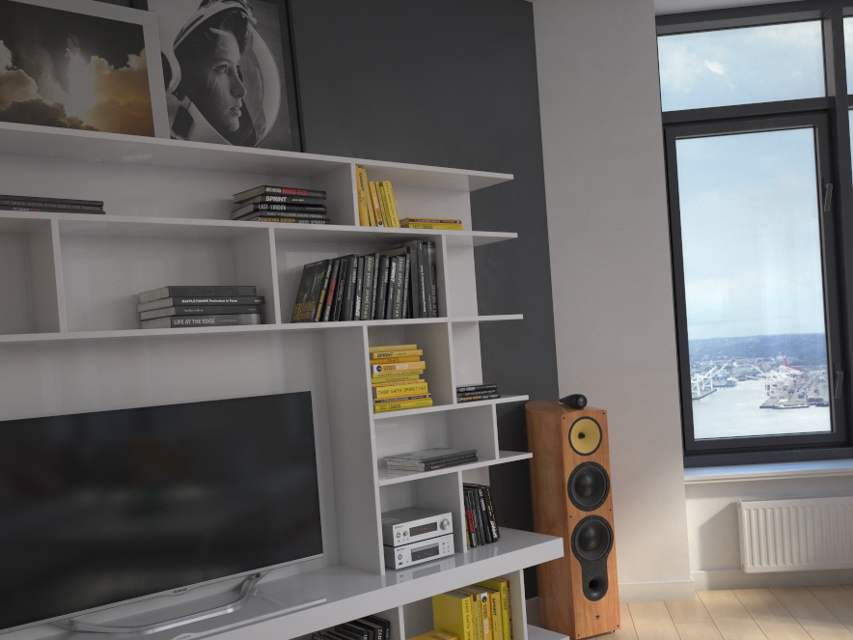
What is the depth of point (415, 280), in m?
3.438
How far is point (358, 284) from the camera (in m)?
3.246
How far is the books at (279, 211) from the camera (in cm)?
315.2
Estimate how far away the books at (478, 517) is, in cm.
364.0
